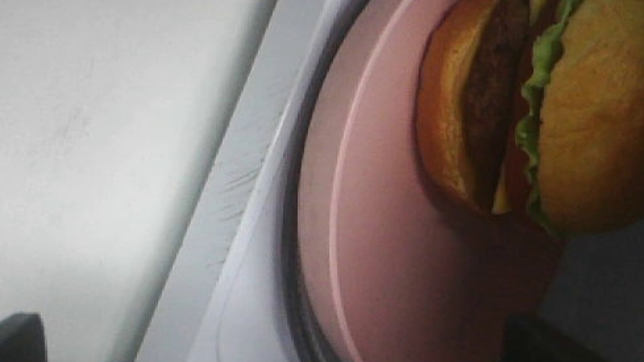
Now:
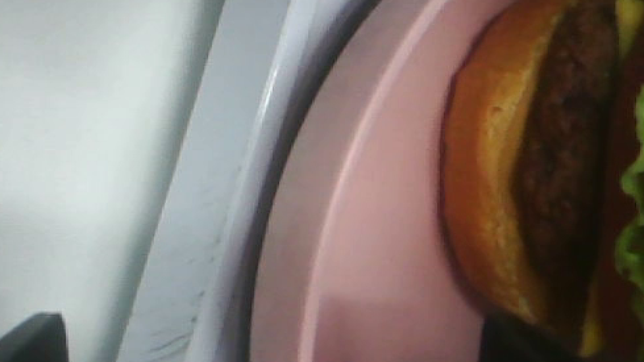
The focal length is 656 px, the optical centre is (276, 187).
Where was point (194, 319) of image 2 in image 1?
[262, 160]
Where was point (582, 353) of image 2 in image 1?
[494, 210]
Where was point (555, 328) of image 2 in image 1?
[480, 199]
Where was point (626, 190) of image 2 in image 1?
[523, 95]
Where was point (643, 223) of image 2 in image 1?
[531, 114]
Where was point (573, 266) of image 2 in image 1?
[493, 153]
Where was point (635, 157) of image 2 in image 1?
[530, 76]
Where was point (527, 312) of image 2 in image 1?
[462, 189]
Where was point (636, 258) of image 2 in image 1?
[526, 135]
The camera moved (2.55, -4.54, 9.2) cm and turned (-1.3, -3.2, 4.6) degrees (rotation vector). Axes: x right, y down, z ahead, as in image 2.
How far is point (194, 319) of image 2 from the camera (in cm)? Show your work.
Same point in image 1: (262, 160)
Lens distortion: small
With the camera's turn undone = (262, 160) rotated by (1.3, 3.2, -4.6) degrees = (296, 145)
Shift in y = 145 - 319 = -174 px
Pixels from centre = 145 - 187 = -42 px
Depth = (focal length * move down - pixels from centre * move ahead) / shift = (656 * (-4.54) - (-42) * 9.2) / (-174) = (-2978.24 - (-386.4)) / (-174) = -2591.84 / (-174) = 14.9 cm
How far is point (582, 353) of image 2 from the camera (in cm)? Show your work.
Same point in image 1: (494, 210)
Lens distortion: small
With the camera's turn undone = (494, 210) rotated by (1.3, 3.2, -4.6) degrees = (536, 176)
Shift in y = 176 - 353 = -177 px
Pixels from centre = 176 - 187 = -11 px
Depth = (focal length * move down - pixels from centre * move ahead) / shift = (656 * (-4.54) - (-11) * 9.2) / (-177) = (-2978.24 - (-101.2)) / (-177) = -2877.04 / (-177) = 16.3 cm
